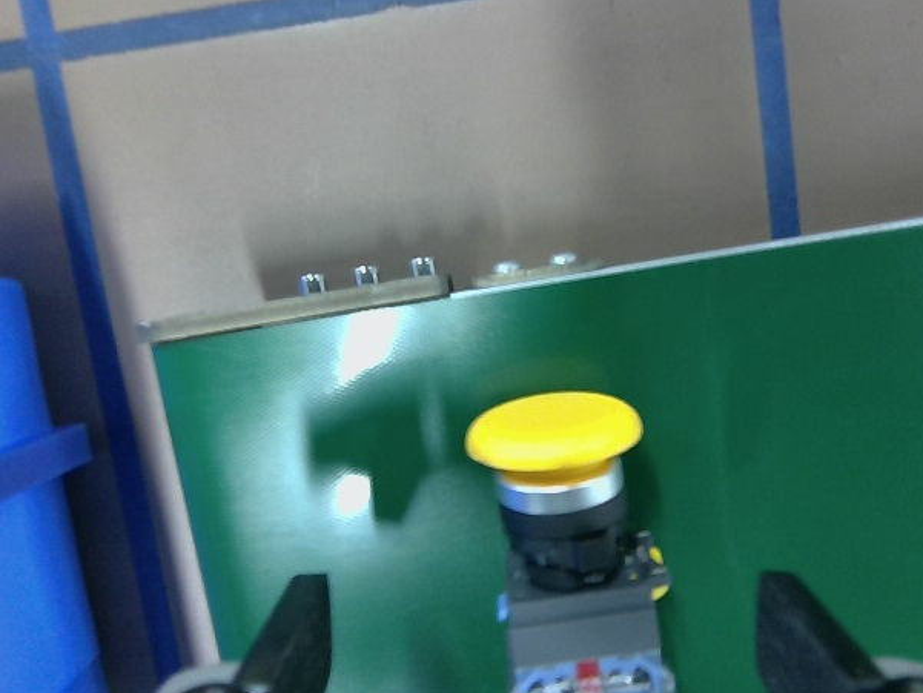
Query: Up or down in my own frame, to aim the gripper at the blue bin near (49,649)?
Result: Down
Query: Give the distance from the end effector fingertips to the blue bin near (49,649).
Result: Approx. 17.9 cm
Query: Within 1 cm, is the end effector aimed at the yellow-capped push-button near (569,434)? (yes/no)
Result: No
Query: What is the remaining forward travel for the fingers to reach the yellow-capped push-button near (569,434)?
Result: Approx. 1.1 cm
